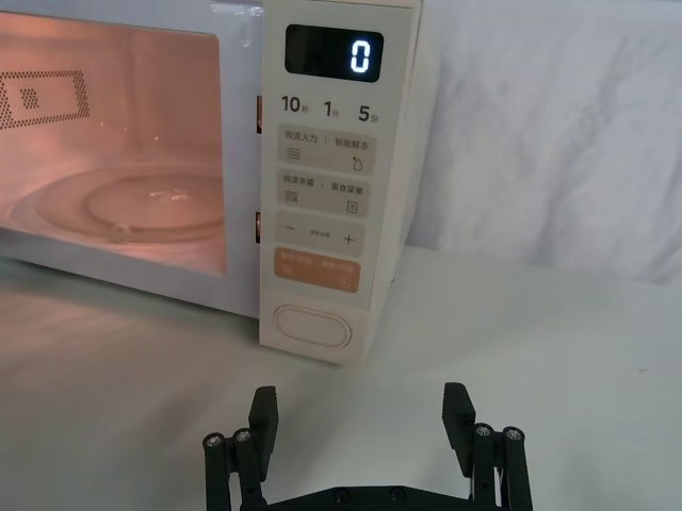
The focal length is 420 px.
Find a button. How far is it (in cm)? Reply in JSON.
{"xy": [314, 327], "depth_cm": 29.5}
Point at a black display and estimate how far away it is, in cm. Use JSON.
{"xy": [334, 51], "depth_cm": 21.7}
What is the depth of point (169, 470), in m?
0.23
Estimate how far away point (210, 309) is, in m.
0.37
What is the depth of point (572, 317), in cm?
41.8
